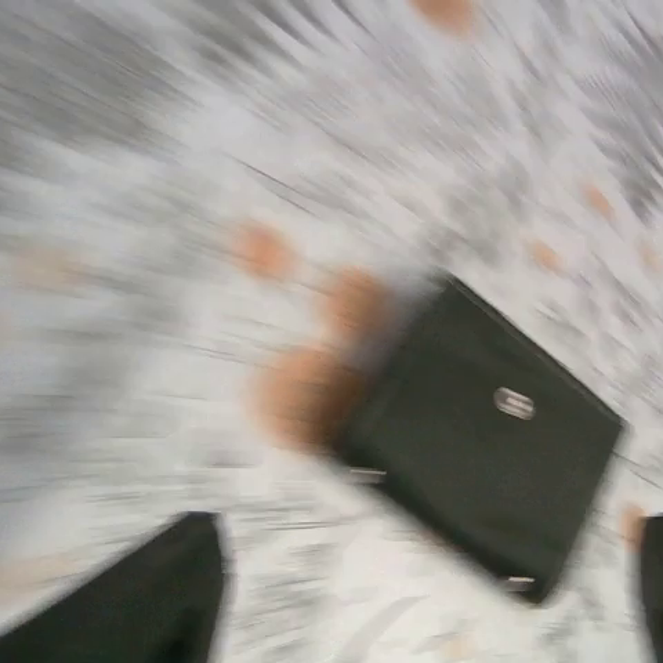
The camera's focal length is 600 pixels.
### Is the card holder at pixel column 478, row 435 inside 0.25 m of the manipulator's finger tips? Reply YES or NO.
YES

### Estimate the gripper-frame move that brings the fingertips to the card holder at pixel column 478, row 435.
right: 0.016 m, down: 0.051 m, forward: 0.104 m

